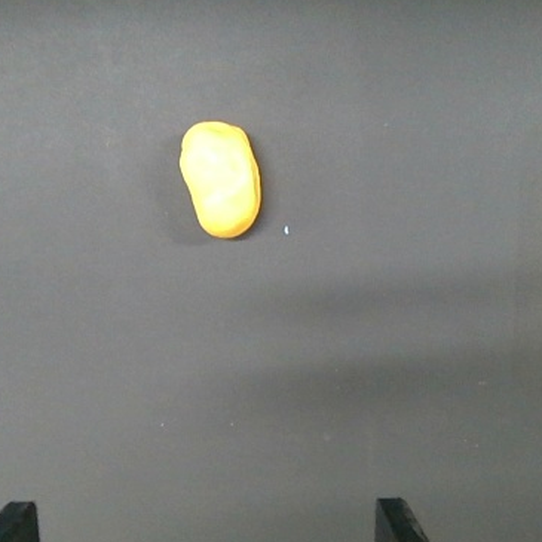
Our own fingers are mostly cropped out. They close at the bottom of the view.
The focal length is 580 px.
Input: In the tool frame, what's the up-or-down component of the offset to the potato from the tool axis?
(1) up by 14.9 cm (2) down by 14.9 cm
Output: (1) up by 14.9 cm
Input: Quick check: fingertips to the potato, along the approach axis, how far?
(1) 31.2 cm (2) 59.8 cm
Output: (1) 31.2 cm
